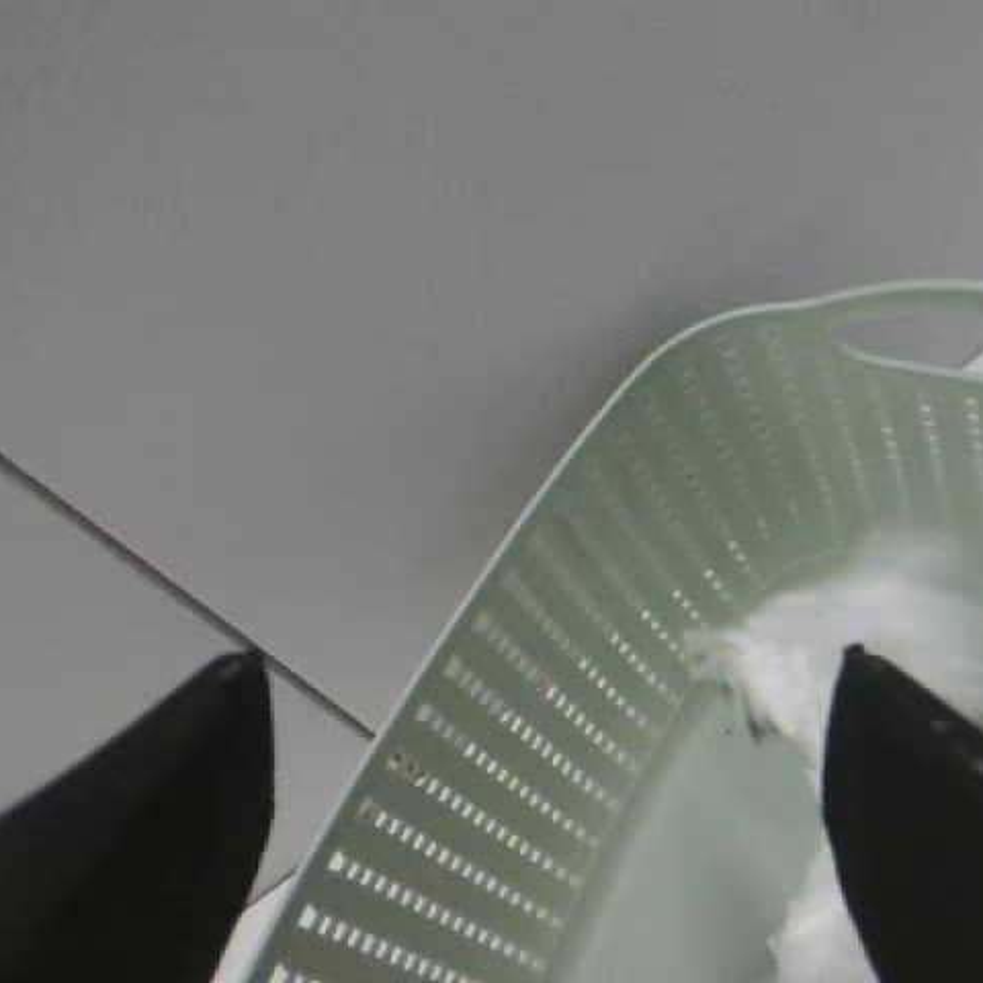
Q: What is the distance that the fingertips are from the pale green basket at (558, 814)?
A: 0.159 metres.
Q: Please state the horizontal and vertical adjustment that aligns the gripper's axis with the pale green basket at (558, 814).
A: Right by 0.006 metres / down by 0.108 metres.
